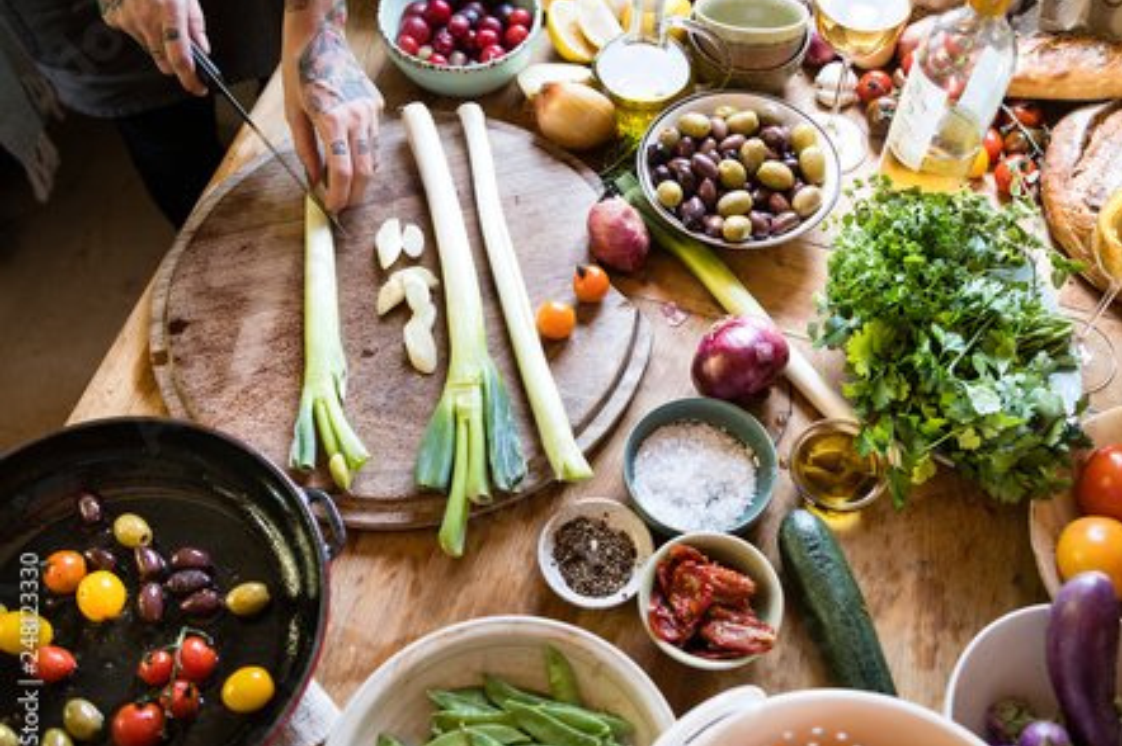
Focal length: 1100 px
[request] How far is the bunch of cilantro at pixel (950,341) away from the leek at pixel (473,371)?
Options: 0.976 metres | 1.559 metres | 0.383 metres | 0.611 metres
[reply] 0.383 metres
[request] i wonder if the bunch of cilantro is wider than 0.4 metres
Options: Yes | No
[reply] No
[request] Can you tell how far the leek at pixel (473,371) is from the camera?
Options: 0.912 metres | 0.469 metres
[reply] 0.912 metres
